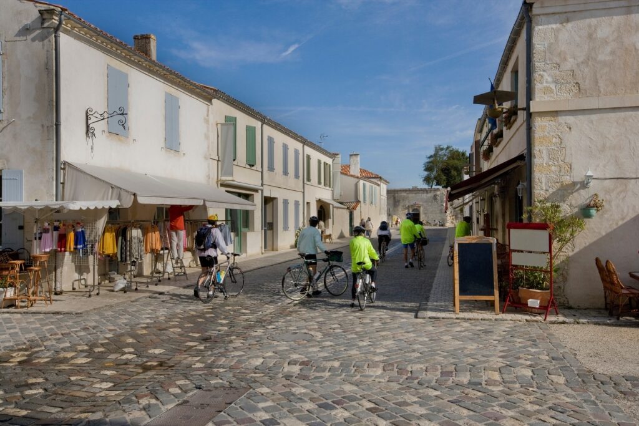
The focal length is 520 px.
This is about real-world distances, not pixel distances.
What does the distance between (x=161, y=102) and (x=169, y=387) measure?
424 inches

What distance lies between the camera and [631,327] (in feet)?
23.4

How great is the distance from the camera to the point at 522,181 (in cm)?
976

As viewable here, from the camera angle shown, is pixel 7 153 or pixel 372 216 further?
pixel 372 216

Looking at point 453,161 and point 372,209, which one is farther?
point 453,161

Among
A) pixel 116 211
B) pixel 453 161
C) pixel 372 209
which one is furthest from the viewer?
pixel 453 161

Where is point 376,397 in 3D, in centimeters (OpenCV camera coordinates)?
(50, 160, 451)

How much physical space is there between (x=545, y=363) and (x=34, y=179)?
31.3 ft

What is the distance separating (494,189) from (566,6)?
6.37m

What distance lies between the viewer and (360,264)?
8922 millimetres

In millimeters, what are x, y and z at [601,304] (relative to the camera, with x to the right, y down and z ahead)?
(4511, 1456, 8297)

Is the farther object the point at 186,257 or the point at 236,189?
the point at 236,189

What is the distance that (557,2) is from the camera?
843 centimetres

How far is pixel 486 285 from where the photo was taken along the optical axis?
8242 millimetres

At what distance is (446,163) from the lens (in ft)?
209

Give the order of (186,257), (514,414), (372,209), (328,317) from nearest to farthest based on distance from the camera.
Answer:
1. (514,414)
2. (328,317)
3. (186,257)
4. (372,209)

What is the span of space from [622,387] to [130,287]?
939cm

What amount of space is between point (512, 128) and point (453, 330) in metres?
5.36

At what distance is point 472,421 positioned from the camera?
3934 mm

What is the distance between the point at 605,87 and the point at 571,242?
8.44ft

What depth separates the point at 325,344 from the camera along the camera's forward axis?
641 centimetres

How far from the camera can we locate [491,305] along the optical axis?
8836 mm

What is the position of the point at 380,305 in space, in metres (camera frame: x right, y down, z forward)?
(1.07, 1.64, 9.14)
